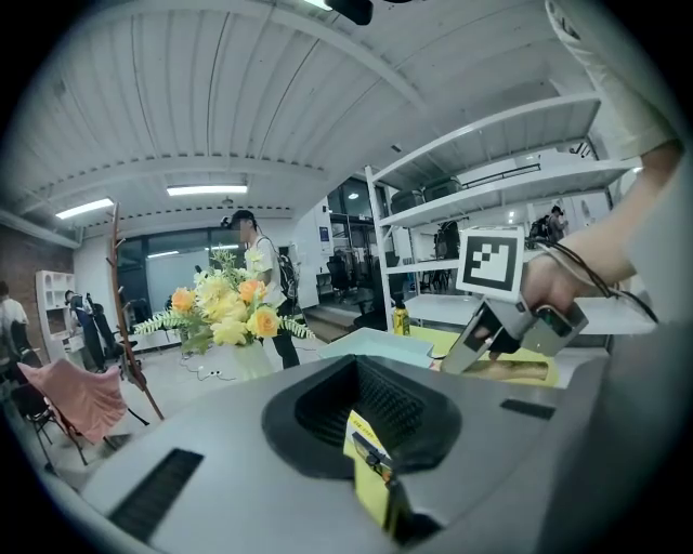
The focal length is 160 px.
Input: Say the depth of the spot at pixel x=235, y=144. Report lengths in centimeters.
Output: 161.3 cm, roughly.
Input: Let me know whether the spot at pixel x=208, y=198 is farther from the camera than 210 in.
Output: nope
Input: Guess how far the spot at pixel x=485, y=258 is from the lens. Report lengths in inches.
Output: Close to 5.6 in.
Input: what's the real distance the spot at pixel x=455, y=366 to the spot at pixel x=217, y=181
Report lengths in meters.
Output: 3.855 m or so.
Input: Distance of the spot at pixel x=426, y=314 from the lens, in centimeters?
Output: It's 128.0 cm away.
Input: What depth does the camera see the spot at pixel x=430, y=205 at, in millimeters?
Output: I'd estimate 1075 mm.
